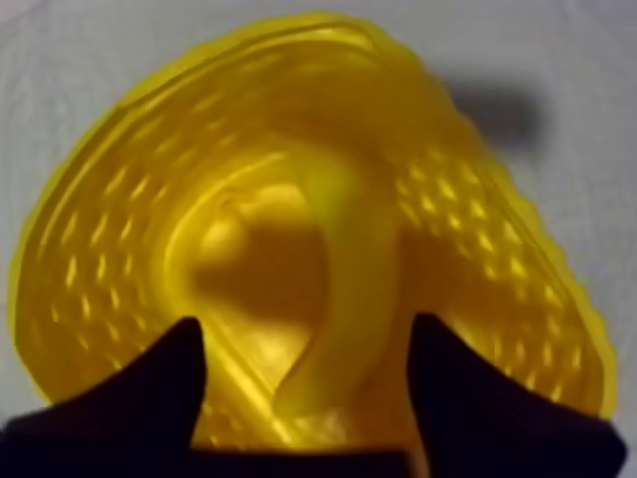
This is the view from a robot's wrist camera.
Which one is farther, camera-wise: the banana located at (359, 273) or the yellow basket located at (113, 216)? The banana lies farther out.
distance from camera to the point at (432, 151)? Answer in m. Somewhere near 0.194 m.
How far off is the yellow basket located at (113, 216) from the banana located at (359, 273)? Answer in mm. Around 124 mm.
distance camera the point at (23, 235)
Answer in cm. Roughly 15.7 cm from the viewpoint.
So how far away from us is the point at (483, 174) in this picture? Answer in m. Around 0.164 m.
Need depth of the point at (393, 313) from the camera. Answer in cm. Roughly 25.1 cm.
